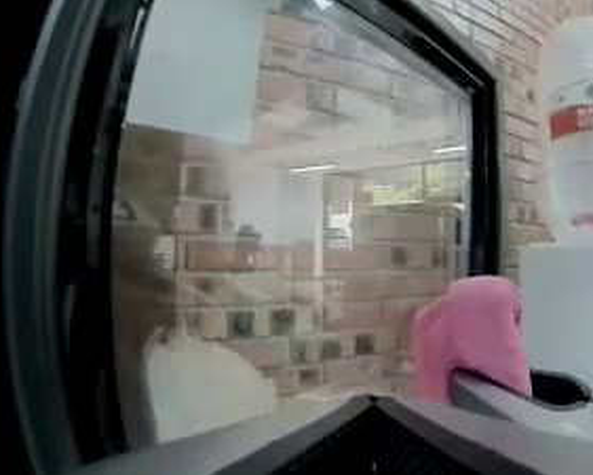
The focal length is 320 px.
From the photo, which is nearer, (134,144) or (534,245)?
(134,144)

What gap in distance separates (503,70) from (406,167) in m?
0.757

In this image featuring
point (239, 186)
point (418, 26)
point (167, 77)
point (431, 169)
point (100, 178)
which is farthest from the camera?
point (431, 169)

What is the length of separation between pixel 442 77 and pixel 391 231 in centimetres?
16.0

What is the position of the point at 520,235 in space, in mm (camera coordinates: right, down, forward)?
(594, -8, 717)

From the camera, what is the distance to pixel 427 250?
268 millimetres

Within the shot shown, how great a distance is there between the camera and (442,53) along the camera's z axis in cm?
24.3

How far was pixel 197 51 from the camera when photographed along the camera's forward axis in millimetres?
160

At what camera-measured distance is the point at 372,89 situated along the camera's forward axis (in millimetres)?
226

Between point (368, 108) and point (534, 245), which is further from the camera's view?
point (534, 245)

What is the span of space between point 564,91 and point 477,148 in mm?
388

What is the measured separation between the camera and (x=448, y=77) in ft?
0.865

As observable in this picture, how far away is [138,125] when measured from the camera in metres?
0.145

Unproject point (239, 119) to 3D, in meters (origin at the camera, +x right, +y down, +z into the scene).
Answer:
(-0.033, -0.066, 0.178)

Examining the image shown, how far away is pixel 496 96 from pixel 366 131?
0.186 metres

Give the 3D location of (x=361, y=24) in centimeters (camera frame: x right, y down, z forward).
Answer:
(4.2, -15.9, 20.9)

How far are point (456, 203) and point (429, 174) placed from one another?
4.8 cm

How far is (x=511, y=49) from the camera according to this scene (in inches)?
27.78

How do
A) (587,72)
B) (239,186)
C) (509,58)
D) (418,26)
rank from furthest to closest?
(509,58), (587,72), (418,26), (239,186)

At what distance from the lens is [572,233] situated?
17.30 inches

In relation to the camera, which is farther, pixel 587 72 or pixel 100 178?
pixel 587 72

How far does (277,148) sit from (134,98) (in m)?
0.084

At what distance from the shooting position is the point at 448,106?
27.2cm
